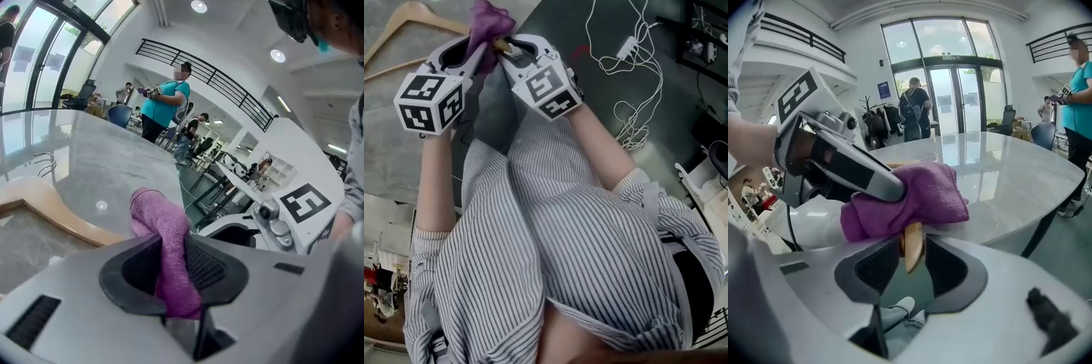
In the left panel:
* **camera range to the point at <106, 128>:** 0.38 metres.
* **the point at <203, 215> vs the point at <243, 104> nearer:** The point at <203, 215>.
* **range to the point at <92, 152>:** 0.20 metres.
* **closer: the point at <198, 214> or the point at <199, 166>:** The point at <198, 214>.
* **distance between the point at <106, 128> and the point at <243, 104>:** 5.30 metres.
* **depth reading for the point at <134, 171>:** 0.25 metres.
